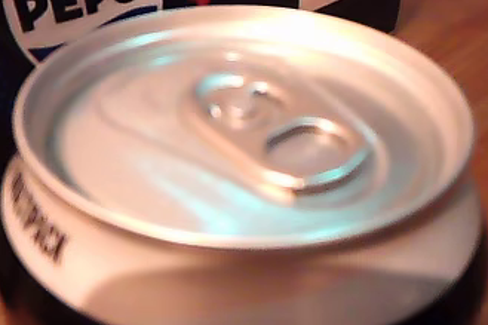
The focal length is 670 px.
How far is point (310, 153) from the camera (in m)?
0.074
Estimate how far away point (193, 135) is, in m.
0.075
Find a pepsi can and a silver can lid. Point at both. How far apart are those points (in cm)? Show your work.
Pepsi can: pixel (244, 251), depth ≈ 6.1 cm
Silver can lid: pixel (244, 128), depth ≈ 7.6 cm
Offset across the image ≈ 1.3 cm
Depth offset = 7.6 − 6.1 = 1.5 cm
Distance = √(offset across the image² + depth offset²) = √(1.3² + 1.5²) = 2.0 cm
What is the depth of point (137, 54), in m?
0.089
